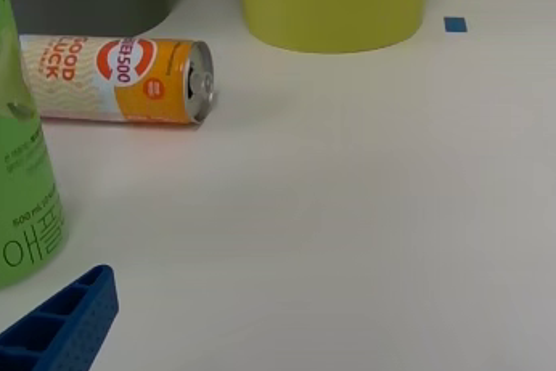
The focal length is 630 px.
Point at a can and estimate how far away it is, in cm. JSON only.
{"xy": [61, 77], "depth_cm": 38.1}
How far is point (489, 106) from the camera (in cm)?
42.8
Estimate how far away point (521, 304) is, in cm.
26.7
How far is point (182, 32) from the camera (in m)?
0.554
